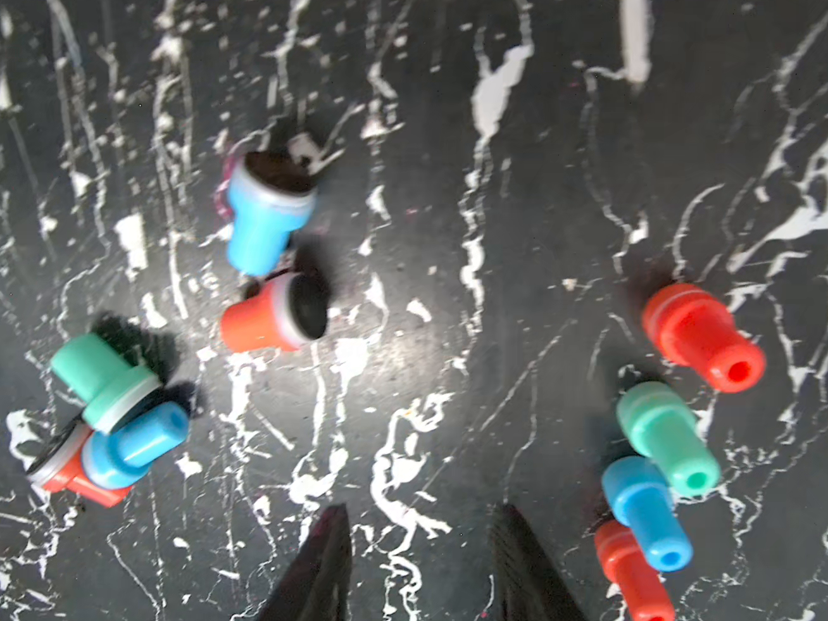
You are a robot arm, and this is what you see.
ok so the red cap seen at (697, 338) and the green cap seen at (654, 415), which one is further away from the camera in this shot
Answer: the green cap
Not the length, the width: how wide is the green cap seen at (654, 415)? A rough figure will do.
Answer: 24 millimetres
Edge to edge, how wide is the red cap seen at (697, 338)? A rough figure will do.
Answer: 24 millimetres
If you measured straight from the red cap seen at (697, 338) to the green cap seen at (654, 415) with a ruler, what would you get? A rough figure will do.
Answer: 39 millimetres
